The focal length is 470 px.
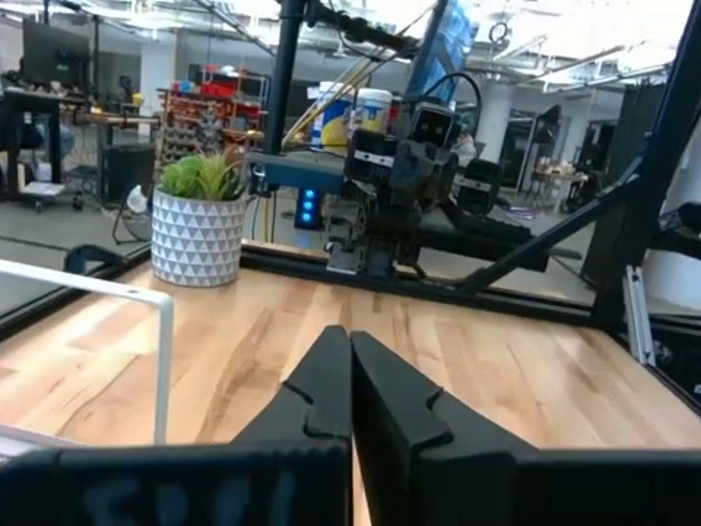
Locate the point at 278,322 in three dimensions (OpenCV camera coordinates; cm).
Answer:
(-8.2, 6.7, 52.8)

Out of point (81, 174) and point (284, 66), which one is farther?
point (81, 174)

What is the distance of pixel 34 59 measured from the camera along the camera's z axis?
3417mm

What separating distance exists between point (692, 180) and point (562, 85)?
1352 millimetres

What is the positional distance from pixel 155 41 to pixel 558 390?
461.0cm

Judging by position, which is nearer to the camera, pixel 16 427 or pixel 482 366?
pixel 16 427

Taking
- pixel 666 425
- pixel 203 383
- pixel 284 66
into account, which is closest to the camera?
pixel 203 383

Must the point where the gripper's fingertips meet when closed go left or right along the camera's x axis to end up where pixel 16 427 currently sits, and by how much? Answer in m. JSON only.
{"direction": "left", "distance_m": 0.212}

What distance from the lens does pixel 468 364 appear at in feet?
1.71

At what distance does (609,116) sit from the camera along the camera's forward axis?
4007 mm

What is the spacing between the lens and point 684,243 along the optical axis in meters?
0.75

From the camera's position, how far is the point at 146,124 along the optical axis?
4025mm

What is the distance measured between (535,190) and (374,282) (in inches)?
147.77

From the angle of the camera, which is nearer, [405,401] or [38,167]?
[405,401]

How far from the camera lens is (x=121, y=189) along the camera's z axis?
381.4 centimetres

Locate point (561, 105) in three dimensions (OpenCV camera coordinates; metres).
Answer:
(1.776, -1.330, 4.158)

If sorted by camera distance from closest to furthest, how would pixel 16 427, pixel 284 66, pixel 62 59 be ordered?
1. pixel 16 427
2. pixel 284 66
3. pixel 62 59

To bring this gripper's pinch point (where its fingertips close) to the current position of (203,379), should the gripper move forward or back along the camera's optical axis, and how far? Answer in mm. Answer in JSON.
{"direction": "forward", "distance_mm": 282}

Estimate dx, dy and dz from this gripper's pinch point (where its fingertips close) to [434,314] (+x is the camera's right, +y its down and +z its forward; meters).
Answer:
(0.109, 0.049, 0.527)

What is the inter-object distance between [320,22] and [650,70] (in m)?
3.71

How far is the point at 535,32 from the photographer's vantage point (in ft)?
13.22

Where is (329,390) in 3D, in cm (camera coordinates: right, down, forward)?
(-0.3, 2.0, 7.4)

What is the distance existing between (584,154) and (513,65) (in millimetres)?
963

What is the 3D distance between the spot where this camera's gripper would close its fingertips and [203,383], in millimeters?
311

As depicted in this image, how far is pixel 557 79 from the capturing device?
4110 millimetres

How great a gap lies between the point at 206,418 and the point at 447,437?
318 millimetres

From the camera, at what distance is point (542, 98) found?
419.0 centimetres
